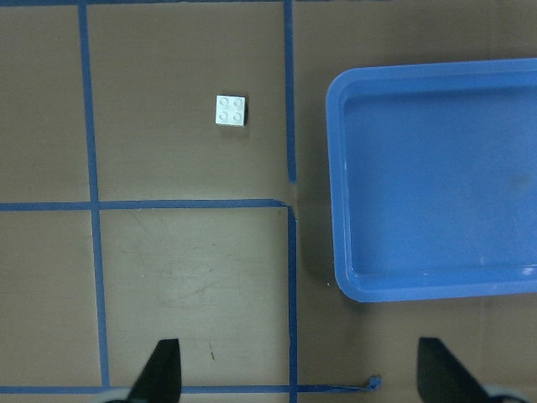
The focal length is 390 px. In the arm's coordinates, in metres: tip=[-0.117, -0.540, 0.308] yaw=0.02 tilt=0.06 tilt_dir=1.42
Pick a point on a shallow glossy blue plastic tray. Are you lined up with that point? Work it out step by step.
Shallow glossy blue plastic tray: pixel (433, 142)
Where the gripper would land: (280, 234)
Offset right in the image ≈ 0.186 m
Offset up in the image ≈ 0.108 m
Image right, in the arm's axes = (cos(yaw), sin(yaw)) = (cos(0.02), sin(0.02)) = (1.000, 0.020)
Image up, in the arm's axes = (-sin(yaw), cos(yaw)) = (-0.020, 1.000)
Move = offset right × image right + offset up × image up = 0.186 × (1.000, 0.020) + 0.108 × (-0.020, 1.000) = (0.184, 0.112) m
Target = tip + move = (-0.117, -0.540) + (0.184, 0.112) = (0.067, -0.428) m
Distance to move = √(0.184² + 0.112²) = 0.215 m
Lined up (within 0.02 m)? 0.215 ≥ 0.02, so no
